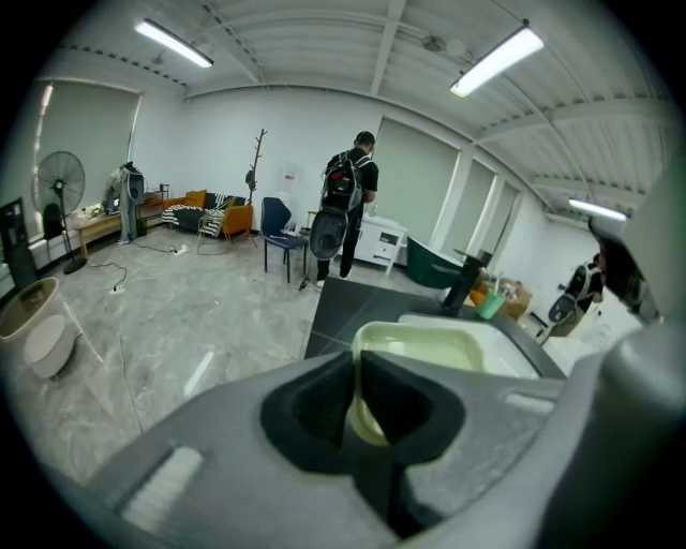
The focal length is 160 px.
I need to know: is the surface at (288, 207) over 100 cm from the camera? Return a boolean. True
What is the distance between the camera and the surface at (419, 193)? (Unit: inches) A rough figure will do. Around 101 in.
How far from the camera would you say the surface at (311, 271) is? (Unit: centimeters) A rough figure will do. Around 197 cm.
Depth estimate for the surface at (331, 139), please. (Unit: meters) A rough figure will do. Around 2.13 m.
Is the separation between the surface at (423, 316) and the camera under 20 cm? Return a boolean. False
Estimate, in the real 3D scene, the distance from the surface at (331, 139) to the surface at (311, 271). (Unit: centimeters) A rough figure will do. Around 210 cm.
